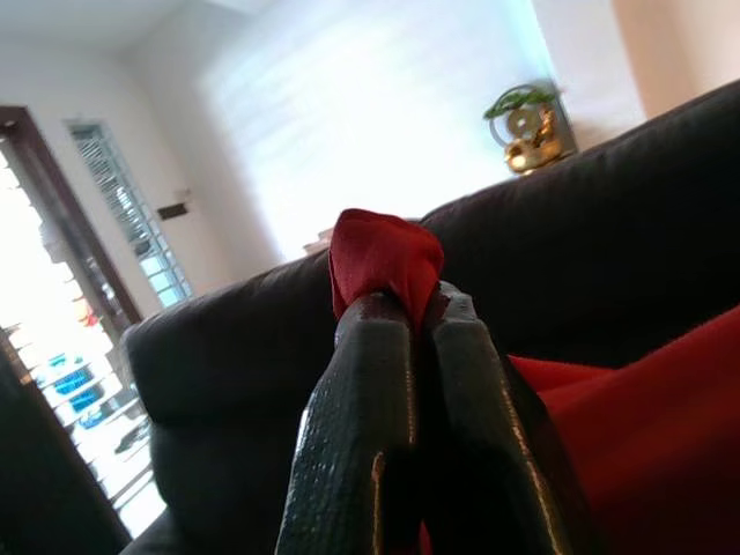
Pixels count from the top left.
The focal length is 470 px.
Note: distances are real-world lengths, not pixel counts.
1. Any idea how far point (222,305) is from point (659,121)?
70.0 centimetres
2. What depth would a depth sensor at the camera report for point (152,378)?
86.6 centimetres
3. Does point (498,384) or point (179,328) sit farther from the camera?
Point (179,328)
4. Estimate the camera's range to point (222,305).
82.3 centimetres
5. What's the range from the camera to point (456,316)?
7.3 centimetres
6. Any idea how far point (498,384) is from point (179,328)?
86.8 centimetres
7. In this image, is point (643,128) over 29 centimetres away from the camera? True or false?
True
